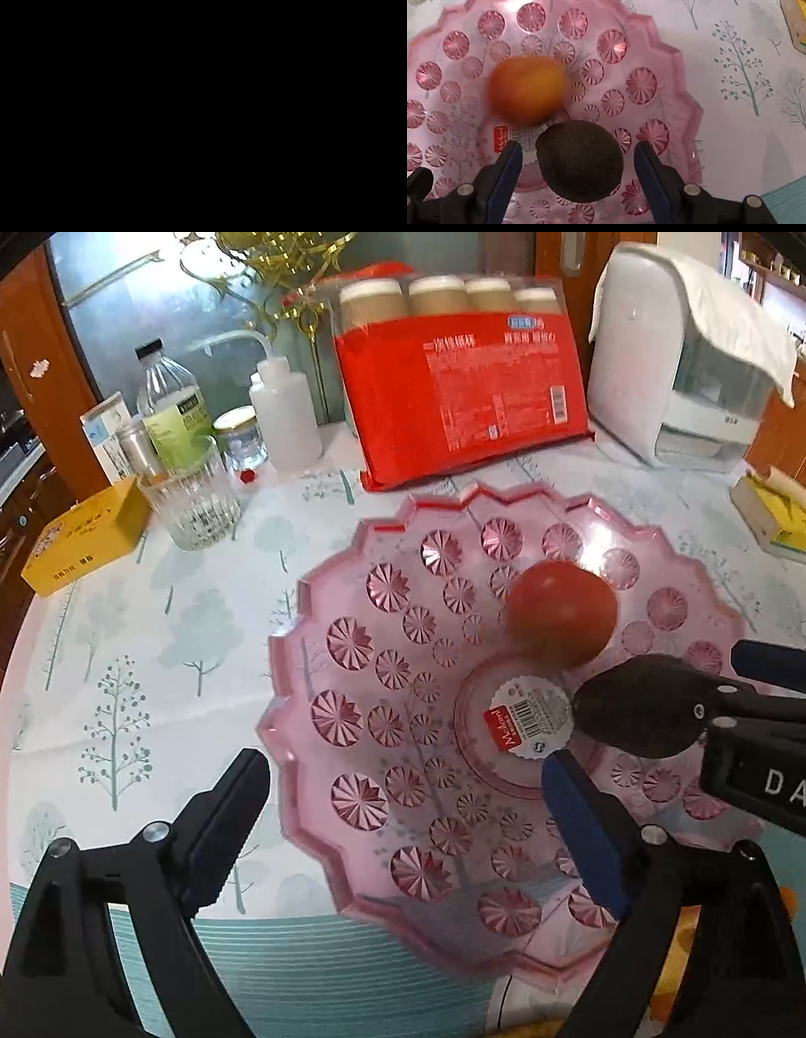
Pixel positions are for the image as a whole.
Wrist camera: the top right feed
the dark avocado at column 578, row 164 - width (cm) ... 5.7
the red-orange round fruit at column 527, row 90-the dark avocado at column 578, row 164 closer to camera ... dark avocado
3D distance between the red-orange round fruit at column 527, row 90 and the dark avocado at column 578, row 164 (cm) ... 6.5
